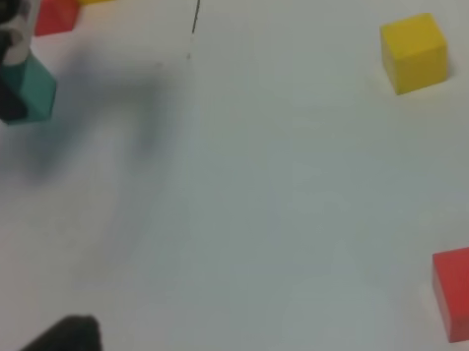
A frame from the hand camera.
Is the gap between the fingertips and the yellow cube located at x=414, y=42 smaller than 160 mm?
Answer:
No
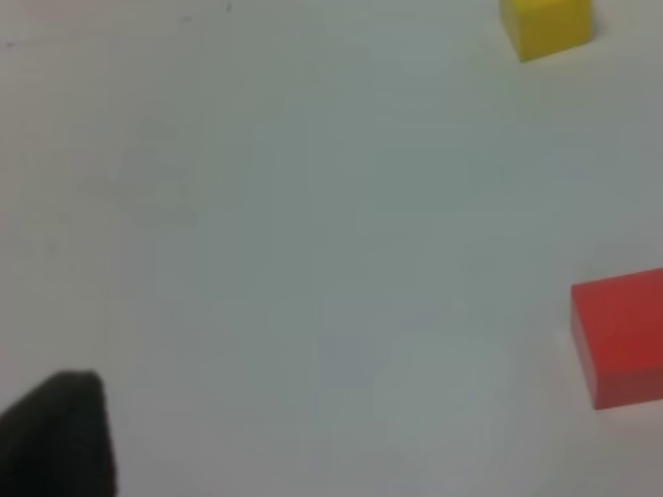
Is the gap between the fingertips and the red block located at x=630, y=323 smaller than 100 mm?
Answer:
No
